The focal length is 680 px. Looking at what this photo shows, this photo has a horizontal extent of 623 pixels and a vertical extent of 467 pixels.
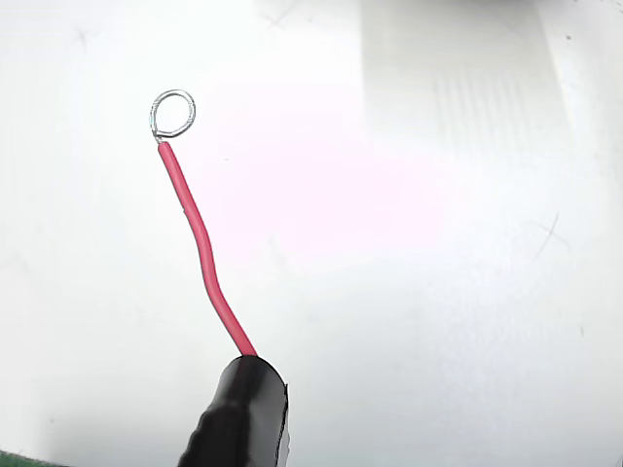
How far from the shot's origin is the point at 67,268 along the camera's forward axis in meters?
0.282

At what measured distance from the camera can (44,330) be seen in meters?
0.271

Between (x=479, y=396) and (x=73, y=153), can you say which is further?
(x=73, y=153)

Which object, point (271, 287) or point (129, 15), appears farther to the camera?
point (129, 15)

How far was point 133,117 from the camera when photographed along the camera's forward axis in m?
0.313

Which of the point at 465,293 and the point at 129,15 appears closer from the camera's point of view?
the point at 465,293

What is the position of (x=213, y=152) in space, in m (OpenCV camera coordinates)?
(-0.052, -0.038, 0.298)

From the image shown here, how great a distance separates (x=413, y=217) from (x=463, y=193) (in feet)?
0.082

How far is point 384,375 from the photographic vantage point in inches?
9.92

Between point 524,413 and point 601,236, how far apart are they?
85mm

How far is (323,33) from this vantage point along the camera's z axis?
12.71 inches

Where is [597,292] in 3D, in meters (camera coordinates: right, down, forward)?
(0.112, 0.023, 0.259)

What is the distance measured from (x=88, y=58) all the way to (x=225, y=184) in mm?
120

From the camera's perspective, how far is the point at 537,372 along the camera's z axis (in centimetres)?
24.8

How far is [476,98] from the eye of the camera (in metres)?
0.300

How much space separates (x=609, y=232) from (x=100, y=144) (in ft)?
0.788

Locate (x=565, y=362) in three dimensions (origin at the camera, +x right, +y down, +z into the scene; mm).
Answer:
(94, 50, 249)

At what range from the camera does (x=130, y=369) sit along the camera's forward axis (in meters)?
0.262

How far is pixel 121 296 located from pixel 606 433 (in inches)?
8.30

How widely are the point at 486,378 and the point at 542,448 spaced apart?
3.7 cm

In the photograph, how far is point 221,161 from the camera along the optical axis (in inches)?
11.63
